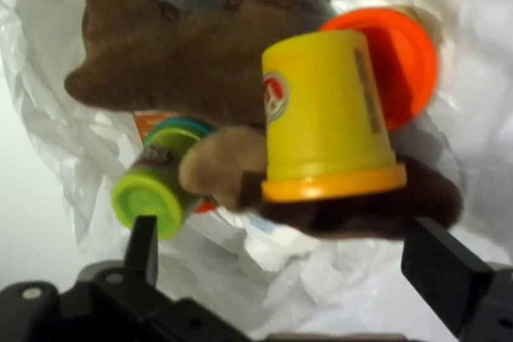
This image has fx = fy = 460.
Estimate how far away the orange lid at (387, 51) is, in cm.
18.1
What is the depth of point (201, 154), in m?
0.20
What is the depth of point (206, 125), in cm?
22.2
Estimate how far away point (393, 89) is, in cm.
18.6
